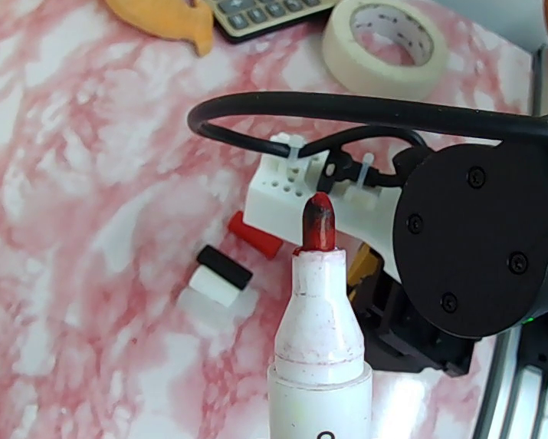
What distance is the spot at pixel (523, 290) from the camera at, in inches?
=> About 4.8 in from the camera.
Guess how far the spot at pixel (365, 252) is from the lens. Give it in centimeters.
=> Around 29.6 cm.
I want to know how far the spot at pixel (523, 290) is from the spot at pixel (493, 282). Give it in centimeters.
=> approx 0.9 cm
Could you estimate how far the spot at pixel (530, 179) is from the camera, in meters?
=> That's 0.118 m.
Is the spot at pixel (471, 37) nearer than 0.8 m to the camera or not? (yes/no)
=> yes
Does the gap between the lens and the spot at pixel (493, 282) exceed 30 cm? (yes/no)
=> no
